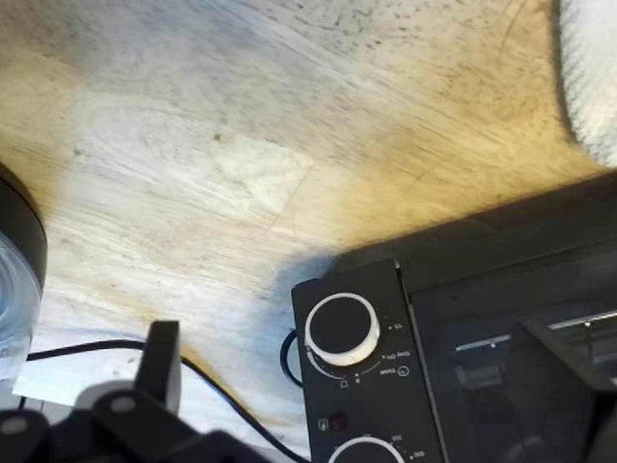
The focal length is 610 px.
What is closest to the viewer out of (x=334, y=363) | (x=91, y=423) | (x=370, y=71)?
(x=91, y=423)

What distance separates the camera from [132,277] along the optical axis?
439mm

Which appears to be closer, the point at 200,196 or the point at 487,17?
the point at 487,17

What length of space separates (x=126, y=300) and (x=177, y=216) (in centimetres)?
10.6

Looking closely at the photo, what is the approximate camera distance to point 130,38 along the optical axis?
30.1 cm

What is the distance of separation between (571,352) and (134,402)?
9.7 centimetres

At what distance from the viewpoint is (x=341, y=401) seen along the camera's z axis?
1.219 feet

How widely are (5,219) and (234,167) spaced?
13.5 centimetres

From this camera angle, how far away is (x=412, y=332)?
375 millimetres

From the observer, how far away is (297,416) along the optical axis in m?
0.605

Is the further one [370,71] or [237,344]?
[237,344]

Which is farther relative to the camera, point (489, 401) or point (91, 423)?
point (489, 401)

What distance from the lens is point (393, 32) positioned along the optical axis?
1.023ft

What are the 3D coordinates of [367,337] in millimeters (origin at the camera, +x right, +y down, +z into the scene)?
(35, 65, 378)

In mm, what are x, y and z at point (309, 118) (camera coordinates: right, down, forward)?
(0, -63, 348)

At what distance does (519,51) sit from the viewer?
0.326m

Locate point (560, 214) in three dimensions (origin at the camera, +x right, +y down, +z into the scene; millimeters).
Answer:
(143, -9, 372)

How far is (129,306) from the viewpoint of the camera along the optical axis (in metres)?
0.466

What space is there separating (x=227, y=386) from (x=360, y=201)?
0.830 ft

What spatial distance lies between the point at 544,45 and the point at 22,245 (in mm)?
293

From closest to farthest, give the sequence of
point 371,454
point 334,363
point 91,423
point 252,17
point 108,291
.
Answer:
point 91,423 < point 252,17 < point 371,454 < point 334,363 < point 108,291

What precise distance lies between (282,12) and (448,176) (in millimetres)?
150

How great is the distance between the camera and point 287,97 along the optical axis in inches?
13.21
